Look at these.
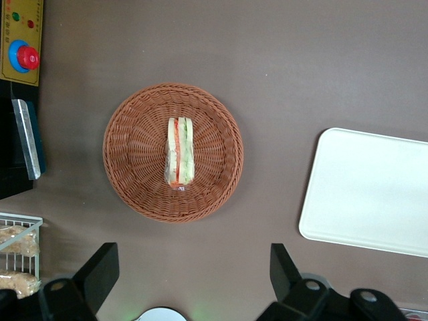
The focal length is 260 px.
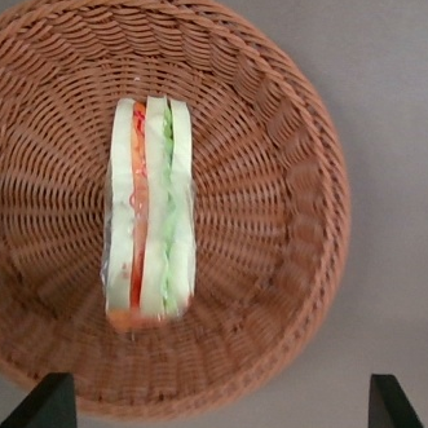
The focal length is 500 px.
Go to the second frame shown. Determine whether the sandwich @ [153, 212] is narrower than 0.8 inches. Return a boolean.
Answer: false
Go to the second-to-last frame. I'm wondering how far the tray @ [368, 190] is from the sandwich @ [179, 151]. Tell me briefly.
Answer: Just about 17.1 inches.
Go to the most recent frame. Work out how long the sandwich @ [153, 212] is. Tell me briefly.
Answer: 5.8 inches, roughly.
